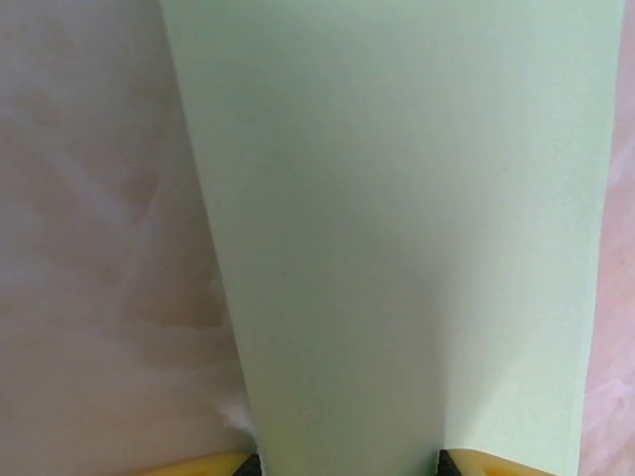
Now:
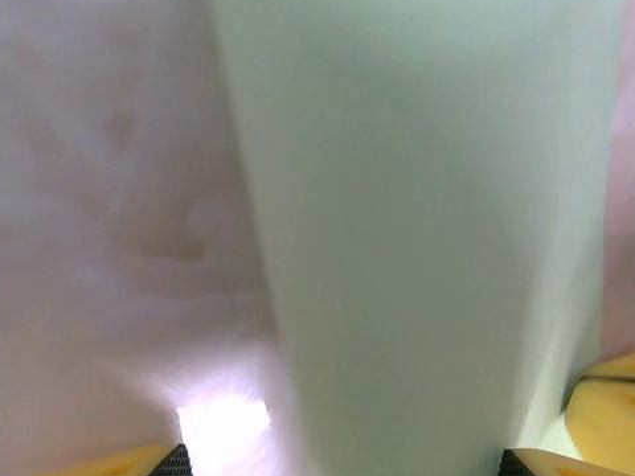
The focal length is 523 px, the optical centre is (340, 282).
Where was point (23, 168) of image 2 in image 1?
[29, 233]
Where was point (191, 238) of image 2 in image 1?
[210, 303]
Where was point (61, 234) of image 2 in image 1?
[69, 305]
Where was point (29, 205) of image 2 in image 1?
[34, 274]
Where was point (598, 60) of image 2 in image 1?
[604, 115]
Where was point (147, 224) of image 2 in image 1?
[164, 289]
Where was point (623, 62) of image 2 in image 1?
[625, 118]
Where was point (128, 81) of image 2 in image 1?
[153, 136]
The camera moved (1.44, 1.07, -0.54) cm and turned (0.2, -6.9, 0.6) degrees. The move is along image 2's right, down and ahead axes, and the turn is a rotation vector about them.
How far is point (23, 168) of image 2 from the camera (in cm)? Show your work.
Match in image 1: (29, 233)
Lens distortion: small
With the camera's turn undone = (29, 233) rotated by (-0.2, 6.9, -0.6) degrees = (109, 240)
Disparity in x = 109 - 23 = 86 px
Pixels from centre = 109 - 340 = -231 px
Depth = (focal length * move right - pixels from centre * move ahead) / disparity = (523 * 1.44 - (-231) * (-0.54)) / 86 = (753.12 - 124.74) / 86 = 628.38 / 86 = 7.3 cm
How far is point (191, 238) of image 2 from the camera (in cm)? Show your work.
Match in image 1: (210, 303)
Lens distortion: small
With the camera's turn undone = (210, 303) rotated by (-0.2, 6.9, -0.6) degrees = (275, 305)
Disparity in x = 275 - 191 = 84 px
Pixels from centre = 275 - 340 = -65 px
Depth = (focal length * move right - pixels from centre * move ahead) / disparity = (523 * 1.44 - (-65) * (-0.54)) / 84 = (753.12 - 35.1) / 84 = 718.02 / 84 = 8.5 cm
